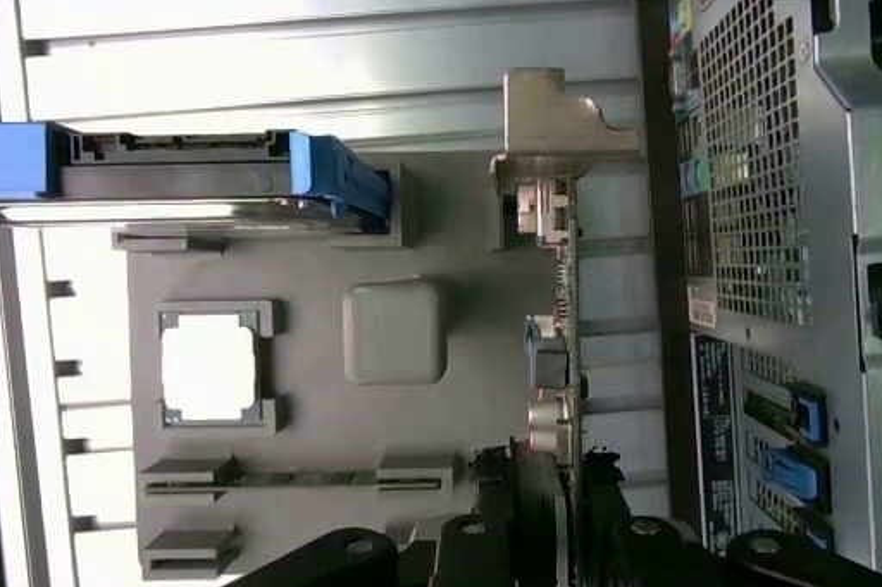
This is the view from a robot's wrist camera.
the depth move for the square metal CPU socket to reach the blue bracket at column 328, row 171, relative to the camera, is closer
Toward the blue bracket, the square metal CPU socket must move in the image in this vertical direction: up.
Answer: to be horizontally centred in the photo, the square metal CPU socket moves right.
